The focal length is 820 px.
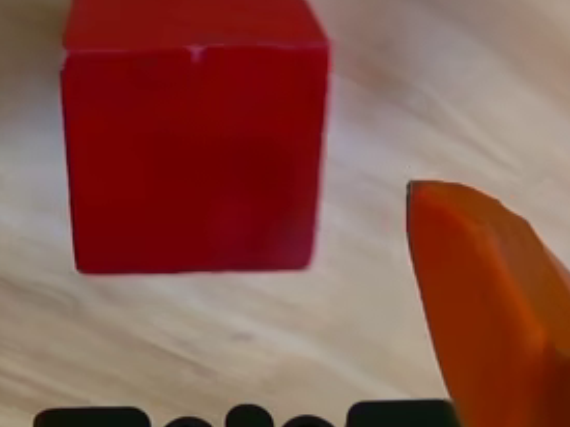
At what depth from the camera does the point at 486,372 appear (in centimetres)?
12.1

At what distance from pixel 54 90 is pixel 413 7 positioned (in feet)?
0.236

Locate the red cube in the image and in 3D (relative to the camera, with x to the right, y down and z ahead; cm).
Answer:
(195, 121), at (-1.3, -1.3, 11.5)

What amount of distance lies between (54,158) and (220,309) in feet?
0.179

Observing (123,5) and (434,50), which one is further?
(434,50)

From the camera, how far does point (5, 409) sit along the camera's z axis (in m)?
0.200

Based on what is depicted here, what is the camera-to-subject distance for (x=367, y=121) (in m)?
0.173

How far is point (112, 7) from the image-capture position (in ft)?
0.418

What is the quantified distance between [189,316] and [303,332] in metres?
0.028

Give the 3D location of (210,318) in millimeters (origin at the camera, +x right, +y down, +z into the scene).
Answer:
(-18, 25, 194)

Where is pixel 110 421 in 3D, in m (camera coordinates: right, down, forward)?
(-0.017, 0.021, 0.080)

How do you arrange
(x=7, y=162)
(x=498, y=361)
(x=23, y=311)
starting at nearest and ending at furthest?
(x=498, y=361) → (x=7, y=162) → (x=23, y=311)

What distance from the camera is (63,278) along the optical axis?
182 millimetres

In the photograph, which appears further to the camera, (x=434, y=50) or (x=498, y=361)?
(x=434, y=50)

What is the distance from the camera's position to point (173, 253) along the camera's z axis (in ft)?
0.411

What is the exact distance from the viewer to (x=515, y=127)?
0.180m

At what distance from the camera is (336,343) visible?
0.204 meters
